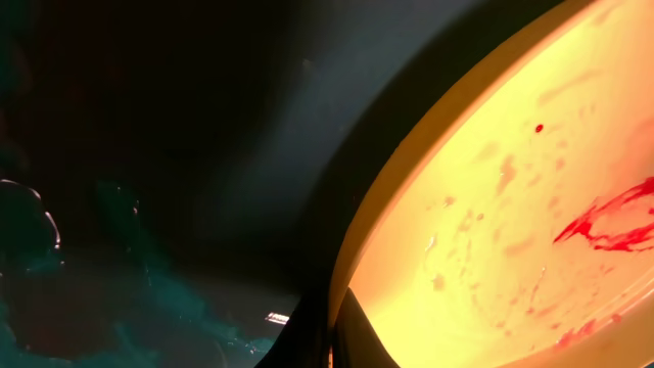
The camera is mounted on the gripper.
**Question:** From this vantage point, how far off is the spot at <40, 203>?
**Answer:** 64 millimeters.

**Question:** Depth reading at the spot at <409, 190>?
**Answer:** 85 millimeters.

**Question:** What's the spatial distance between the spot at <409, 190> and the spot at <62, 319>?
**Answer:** 90 millimeters.

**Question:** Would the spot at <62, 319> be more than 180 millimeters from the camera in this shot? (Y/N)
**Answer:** N.

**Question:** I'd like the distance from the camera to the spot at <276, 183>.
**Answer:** 74 millimeters.

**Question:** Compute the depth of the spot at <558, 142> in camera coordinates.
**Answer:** 93 millimeters.

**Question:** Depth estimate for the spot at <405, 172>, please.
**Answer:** 82 millimeters.

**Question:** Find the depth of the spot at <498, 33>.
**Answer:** 72 millimeters.

